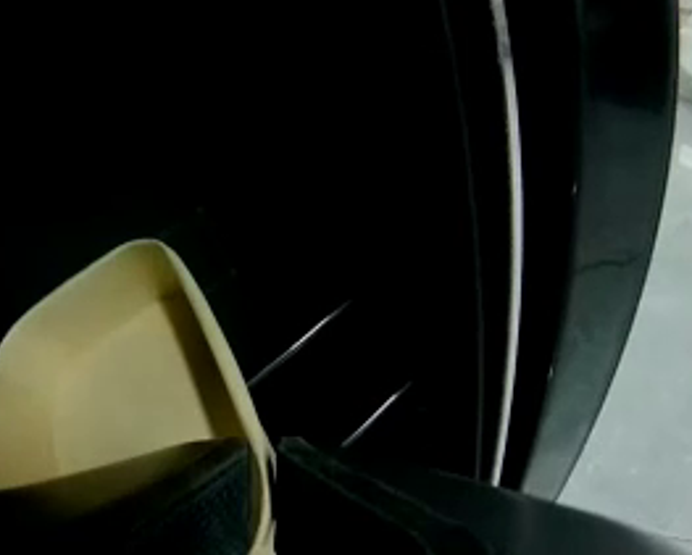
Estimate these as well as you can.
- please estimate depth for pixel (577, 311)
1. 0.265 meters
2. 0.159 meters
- 2
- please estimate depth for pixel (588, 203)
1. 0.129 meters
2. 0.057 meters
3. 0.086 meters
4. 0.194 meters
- 1
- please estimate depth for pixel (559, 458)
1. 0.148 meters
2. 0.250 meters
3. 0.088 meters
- 2
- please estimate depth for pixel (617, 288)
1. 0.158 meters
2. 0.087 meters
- 1
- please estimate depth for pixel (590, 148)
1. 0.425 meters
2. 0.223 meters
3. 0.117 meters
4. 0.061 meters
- 3
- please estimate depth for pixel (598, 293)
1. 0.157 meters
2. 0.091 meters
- 1
